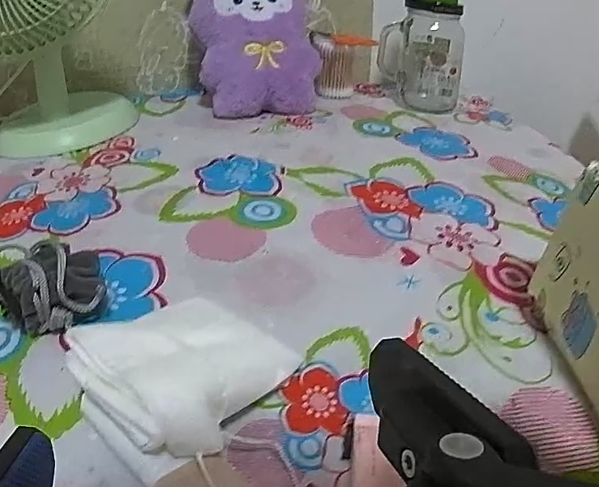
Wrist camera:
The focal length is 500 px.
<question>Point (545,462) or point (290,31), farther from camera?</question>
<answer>Point (290,31)</answer>
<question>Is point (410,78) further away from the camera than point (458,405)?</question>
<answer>Yes</answer>
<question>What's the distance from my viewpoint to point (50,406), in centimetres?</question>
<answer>About 20.6 cm</answer>
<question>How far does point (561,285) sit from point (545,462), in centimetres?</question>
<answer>About 9.7 cm</answer>
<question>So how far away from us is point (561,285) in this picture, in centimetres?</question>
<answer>About 24.6 cm</answer>
